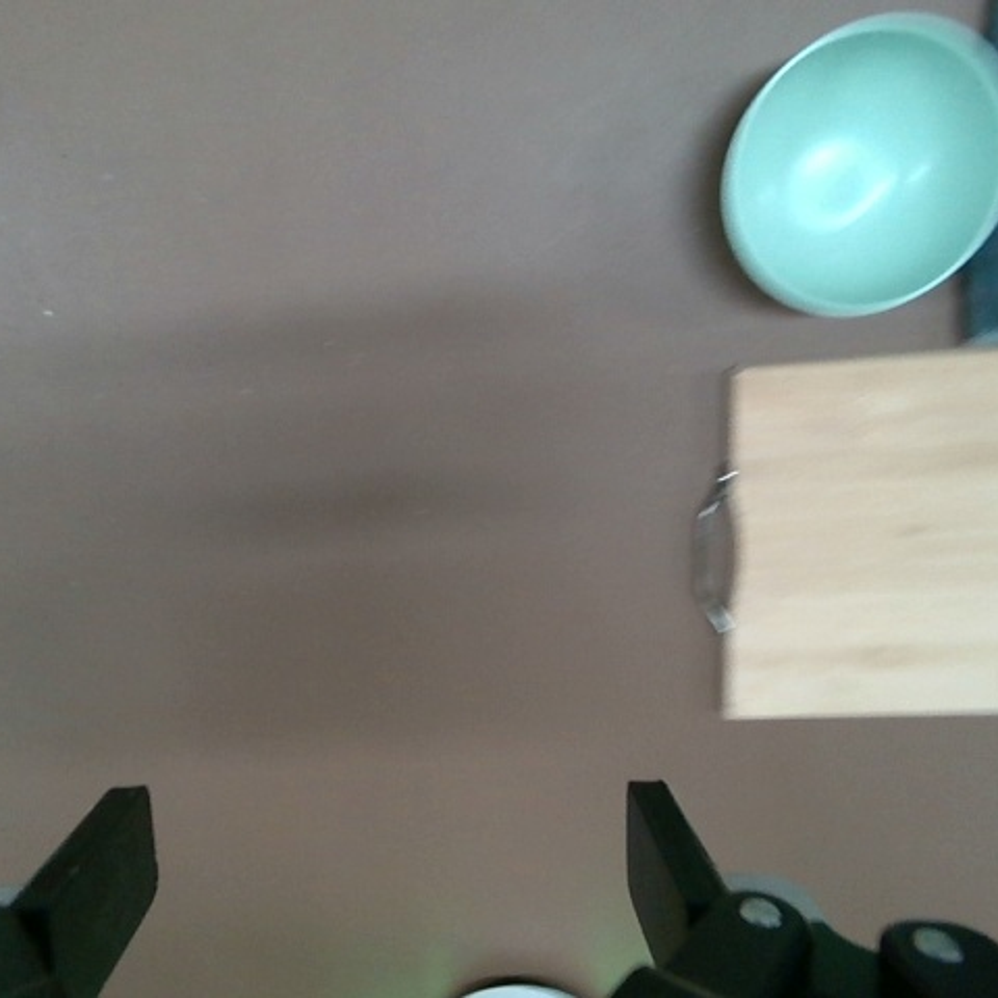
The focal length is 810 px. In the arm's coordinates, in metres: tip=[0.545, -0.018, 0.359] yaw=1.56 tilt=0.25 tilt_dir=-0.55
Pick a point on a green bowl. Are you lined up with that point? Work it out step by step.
Green bowl: at (872, 165)
Spot straight below the gripper: (495, 414)
Offset right in the image ≈ 0.198 m
Offset up in the image ≈ 0.140 m
Image right, in the arm's axes = (cos(yaw), sin(yaw)) = (cos(1.56), sin(1.56)) = (0.011, 1.000)
Image up, in the arm's axes = (-sin(yaw), cos(yaw)) = (-1.000, 0.011)
Move = offset right * image right + offset up * image up = 0.198 * (0.011, 1.000) + 0.140 * (-1.000, 0.011) = (-0.138, 0.200) m
New position = tip + move = (0.545, -0.018) + (-0.138, 0.200) = (0.407, 0.182) m
Distance to move = sqrt((-0.138)^2 + 0.200^2) = 0.243 m
Lined up (within 0.02 m)? 0.243 >= 0.02, so no
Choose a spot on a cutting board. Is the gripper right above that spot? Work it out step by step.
Cutting board: at (920, 520)
Spot straight below the gripper: (495, 414)
Offset right in the image ≈ 0.257 m
Offset up in the image ≈ -0.058 m
Image right, in the arm's axes = (cos(yaw), sin(yaw)) = (cos(1.56), sin(1.56)) = (0.011, 1.000)
Image up, in the arm's axes = (-sin(yaw), cos(yaw)) = (-1.000, 0.011)
Move = offset right * image right + offset up * image up = 0.257 * (0.011, 1.000) + (-0.058) * (-1.000, 0.011) = (0.061, 0.256) m
New position = tip + move = (0.545, -0.018) + (0.061, 0.256) = (0.606, 0.238) m
Distance to move = sqrt(0.061^2 + 0.256^2) = 0.263 m
Lined up (within 0.02 m)? 0.263 >= 0.02, so no
